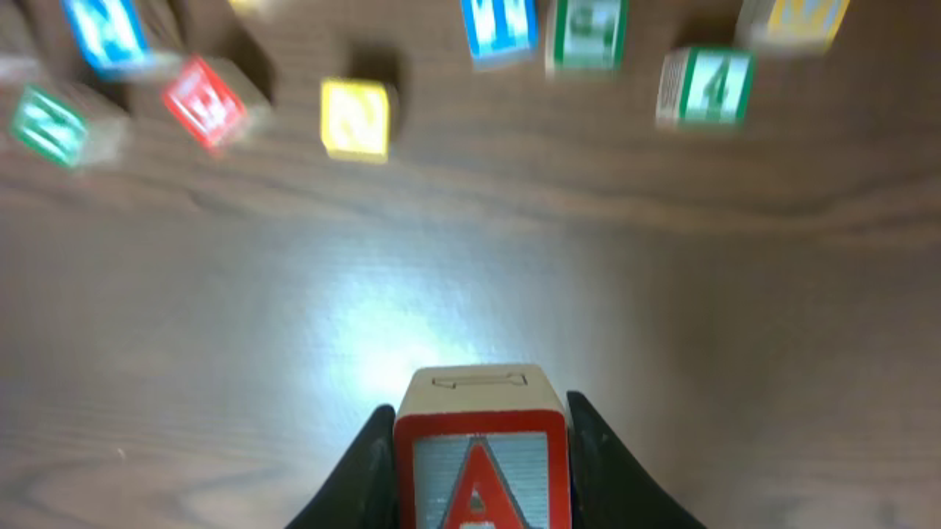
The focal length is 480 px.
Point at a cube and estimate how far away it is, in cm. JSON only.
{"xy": [707, 74], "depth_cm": 20.9}
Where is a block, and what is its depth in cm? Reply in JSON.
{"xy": [478, 434], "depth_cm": 7.8}
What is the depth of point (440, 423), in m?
0.078
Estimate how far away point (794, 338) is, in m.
0.286
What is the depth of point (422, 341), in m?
0.294
